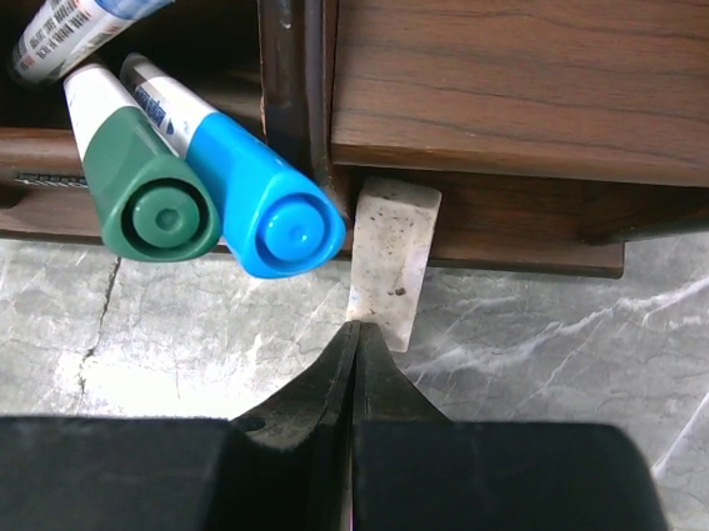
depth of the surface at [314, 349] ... 0.163m
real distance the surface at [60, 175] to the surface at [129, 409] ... 0.084m
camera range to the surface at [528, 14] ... 0.076m
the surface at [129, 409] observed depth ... 0.166m
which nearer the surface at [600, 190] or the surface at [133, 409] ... the surface at [600, 190]
